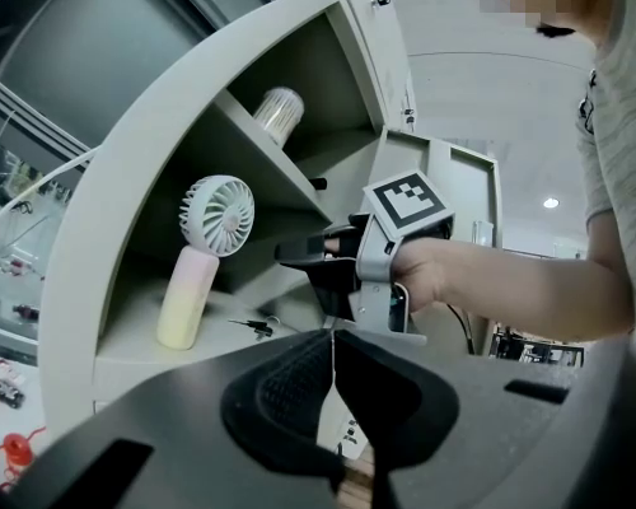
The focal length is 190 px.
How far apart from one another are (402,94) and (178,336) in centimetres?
68.5

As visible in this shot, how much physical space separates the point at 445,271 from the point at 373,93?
331 mm

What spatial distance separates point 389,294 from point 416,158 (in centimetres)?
29.8

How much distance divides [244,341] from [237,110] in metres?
0.233

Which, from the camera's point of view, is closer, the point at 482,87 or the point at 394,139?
the point at 394,139

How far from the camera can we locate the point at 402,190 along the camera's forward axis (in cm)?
16.4

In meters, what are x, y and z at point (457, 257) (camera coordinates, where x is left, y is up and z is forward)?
(-0.121, -0.004, 0.143)

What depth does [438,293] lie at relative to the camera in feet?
0.499

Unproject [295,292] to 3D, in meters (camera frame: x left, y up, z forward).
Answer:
(0.039, -0.066, 0.334)

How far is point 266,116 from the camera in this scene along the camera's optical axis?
0.190 metres

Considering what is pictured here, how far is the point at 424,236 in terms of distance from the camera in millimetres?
162

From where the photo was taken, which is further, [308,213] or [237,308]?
[308,213]

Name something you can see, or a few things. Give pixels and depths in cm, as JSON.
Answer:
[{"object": "pale yellow handle", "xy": [188, 298], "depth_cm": 12.5}]

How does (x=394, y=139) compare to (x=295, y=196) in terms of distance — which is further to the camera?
(x=394, y=139)

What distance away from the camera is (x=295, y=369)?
7.8cm

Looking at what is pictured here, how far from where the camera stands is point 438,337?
241 millimetres

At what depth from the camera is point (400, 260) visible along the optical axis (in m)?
0.161

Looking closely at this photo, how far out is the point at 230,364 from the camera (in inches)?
2.77
